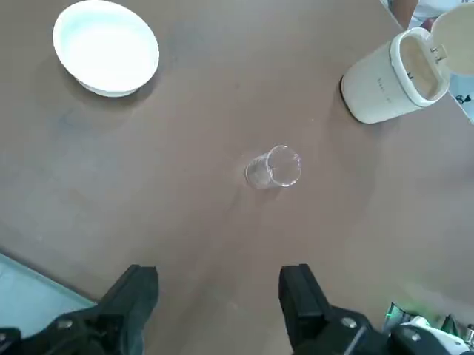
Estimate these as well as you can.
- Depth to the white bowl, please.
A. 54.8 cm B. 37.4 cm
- B
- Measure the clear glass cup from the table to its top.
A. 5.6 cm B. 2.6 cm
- A
